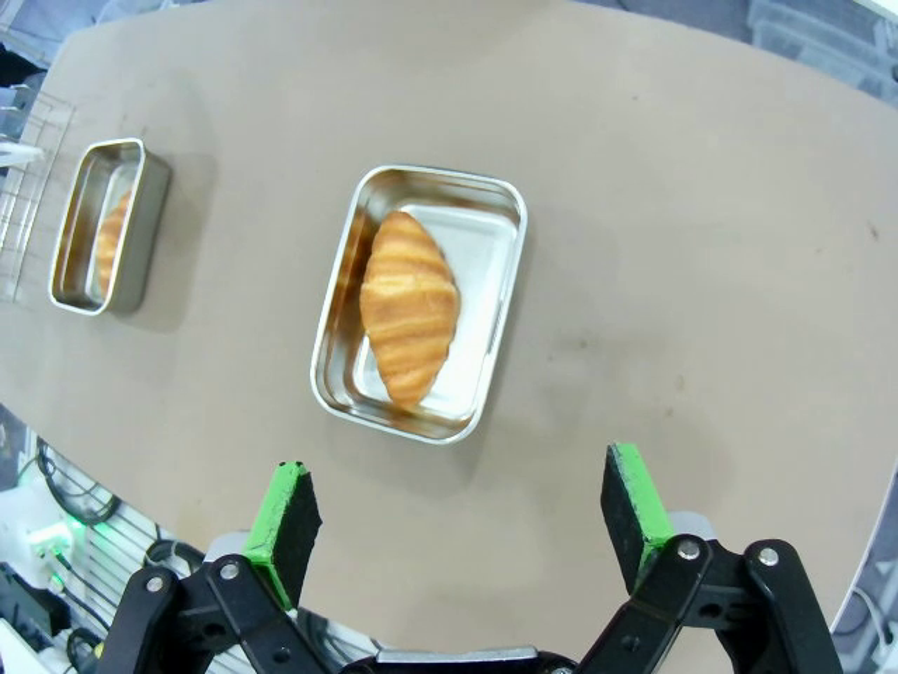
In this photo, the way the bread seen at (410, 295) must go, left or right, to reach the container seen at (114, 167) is left.
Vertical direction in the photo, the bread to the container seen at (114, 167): up.
